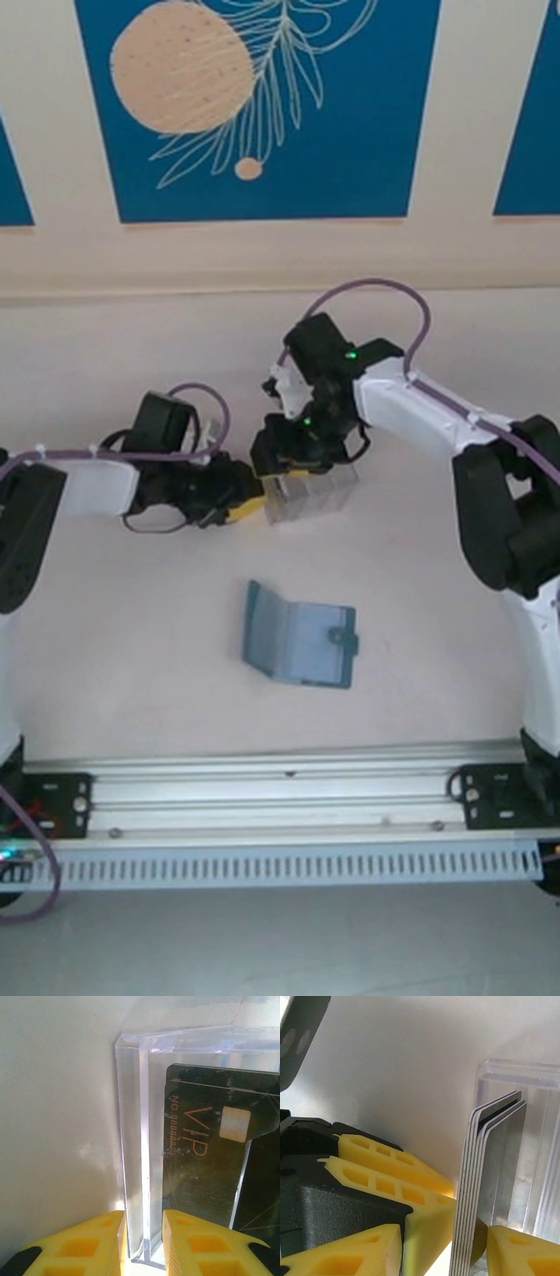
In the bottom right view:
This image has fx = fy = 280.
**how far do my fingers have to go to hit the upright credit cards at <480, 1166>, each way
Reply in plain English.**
Expressed in the hand's own frame, the displacement to the upright credit cards at <480, 1166> is 1.0 cm right, 3.1 cm up and 0.4 cm back.

